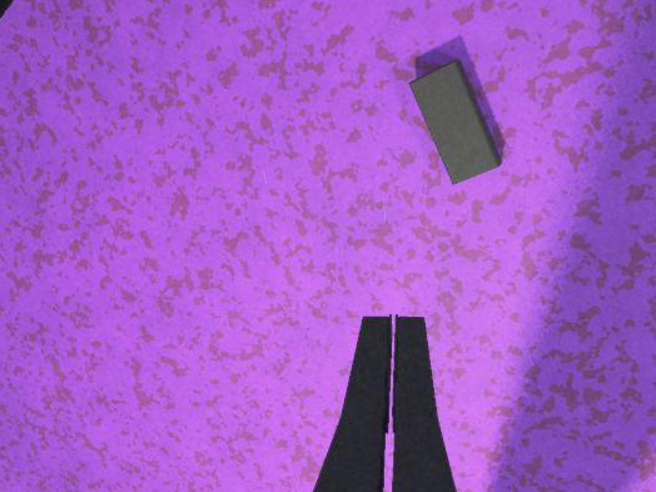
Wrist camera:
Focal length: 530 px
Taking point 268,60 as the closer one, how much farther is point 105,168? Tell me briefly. The range offset of point 105,168 beyond point 268,60 is 10.3 centimetres.
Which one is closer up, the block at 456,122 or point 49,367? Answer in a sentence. Checking the block at 456,122 against point 49,367, the one with less depth is the block at 456,122.
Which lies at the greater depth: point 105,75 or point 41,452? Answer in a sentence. Ranking point 105,75 and point 41,452 by depth, the farther comes out as point 41,452.
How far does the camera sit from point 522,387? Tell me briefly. The camera is separated from point 522,387 by 41.9 centimetres.
